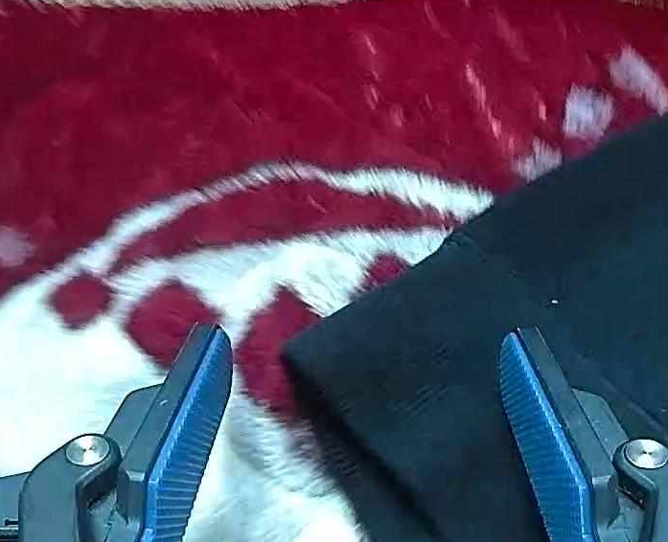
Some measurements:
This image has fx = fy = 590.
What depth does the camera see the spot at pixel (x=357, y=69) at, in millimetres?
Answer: about 191 millimetres
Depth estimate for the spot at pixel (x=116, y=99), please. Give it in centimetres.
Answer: about 18.0 centimetres
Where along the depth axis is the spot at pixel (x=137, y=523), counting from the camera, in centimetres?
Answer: about 7.2 centimetres
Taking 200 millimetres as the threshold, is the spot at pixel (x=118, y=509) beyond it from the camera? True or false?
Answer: false
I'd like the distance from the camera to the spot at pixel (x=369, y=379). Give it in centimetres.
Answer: about 12.4 centimetres
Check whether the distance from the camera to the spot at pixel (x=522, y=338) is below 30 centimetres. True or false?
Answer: true
